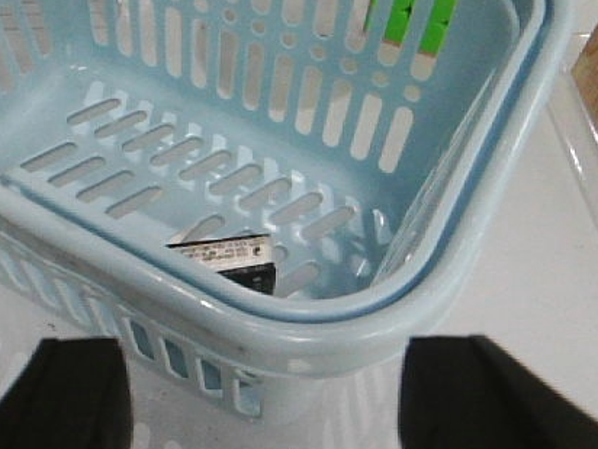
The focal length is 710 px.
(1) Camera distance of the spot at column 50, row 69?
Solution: 47.0 cm
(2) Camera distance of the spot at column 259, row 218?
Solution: 43.8 cm
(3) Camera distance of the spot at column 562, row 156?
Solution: 49.7 cm
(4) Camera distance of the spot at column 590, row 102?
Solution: 51.1 cm
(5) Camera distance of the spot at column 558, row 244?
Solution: 45.7 cm
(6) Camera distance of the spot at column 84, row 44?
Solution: 47.9 cm
